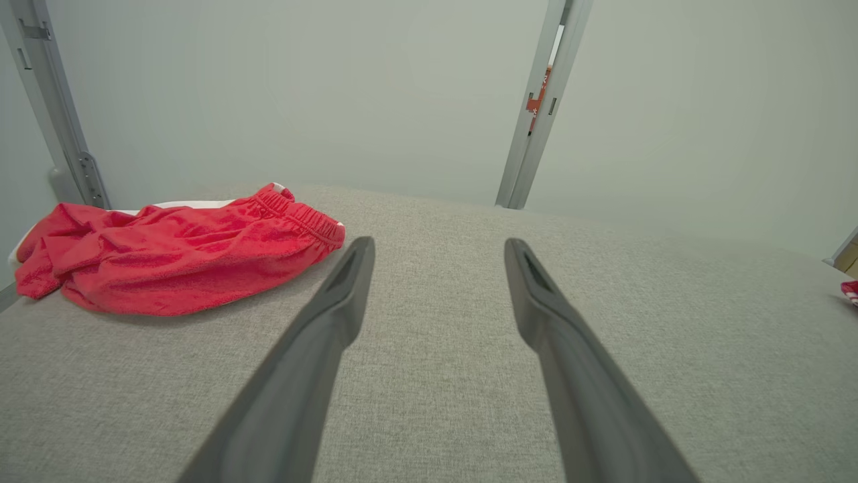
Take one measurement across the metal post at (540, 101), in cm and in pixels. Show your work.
Real size ~ 8.1 cm
Opposite edges: (523, 96), (559, 107)
Size in pixels = sqrt((559 - 523)**2 + (107 - 96)**2) = 38 px
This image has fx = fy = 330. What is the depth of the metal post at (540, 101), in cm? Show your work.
Distance = focal length * real size / size in pixels = 330 * 8.1 / 38 = 70.3 cm
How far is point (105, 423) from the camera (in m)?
0.168
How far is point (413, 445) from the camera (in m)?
0.183
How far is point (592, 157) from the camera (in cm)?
74.1
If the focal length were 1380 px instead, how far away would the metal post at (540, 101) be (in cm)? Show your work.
Distance = focal length * real size / size in pixels = 1380 * 8.1 / 38 = 294.2 cm
